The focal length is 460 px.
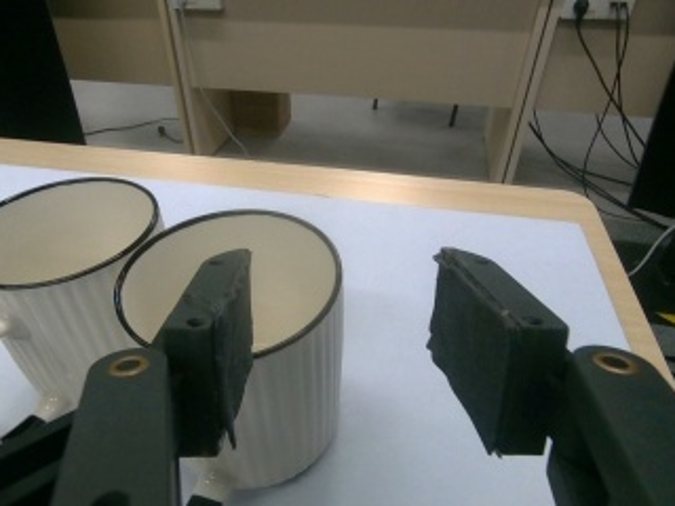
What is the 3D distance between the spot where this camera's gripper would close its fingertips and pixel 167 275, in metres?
0.111

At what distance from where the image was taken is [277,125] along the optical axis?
211.9 centimetres

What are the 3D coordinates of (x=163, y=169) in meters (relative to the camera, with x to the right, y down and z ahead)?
(-0.191, -0.091, 0.487)

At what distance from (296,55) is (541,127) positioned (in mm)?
1264

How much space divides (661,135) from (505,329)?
1.437 metres

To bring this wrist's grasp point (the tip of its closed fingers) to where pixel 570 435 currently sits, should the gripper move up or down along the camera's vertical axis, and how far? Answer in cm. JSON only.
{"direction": "down", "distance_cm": 1.8}

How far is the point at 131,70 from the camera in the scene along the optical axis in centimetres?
169.5

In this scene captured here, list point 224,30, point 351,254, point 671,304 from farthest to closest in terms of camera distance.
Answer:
point 224,30, point 671,304, point 351,254

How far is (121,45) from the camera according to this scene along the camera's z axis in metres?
1.638

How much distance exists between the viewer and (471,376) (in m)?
0.087

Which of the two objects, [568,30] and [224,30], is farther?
[224,30]

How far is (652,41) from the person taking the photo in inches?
52.26

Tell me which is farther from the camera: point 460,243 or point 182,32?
point 182,32

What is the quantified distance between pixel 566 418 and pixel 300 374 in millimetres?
102

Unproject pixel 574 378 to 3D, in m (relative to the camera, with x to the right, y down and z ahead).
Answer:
(0.034, 0.018, 0.068)

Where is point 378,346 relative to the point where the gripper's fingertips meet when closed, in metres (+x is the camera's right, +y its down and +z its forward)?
(0.023, 0.046, 0.159)

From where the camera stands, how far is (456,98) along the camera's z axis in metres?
1.549

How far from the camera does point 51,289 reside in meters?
0.167

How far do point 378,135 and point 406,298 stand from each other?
1.941 metres

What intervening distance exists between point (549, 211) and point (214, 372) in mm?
417

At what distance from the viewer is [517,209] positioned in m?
0.430

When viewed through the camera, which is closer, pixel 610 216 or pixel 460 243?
pixel 460 243

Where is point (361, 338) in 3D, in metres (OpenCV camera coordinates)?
(0.014, 0.051, 0.276)

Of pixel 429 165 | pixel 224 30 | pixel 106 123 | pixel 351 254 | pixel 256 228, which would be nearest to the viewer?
pixel 256 228

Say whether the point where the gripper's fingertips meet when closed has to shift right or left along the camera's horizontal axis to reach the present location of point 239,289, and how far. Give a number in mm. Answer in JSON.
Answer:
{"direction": "left", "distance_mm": 20}

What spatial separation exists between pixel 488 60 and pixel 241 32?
807mm

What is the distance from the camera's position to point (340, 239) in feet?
1.165
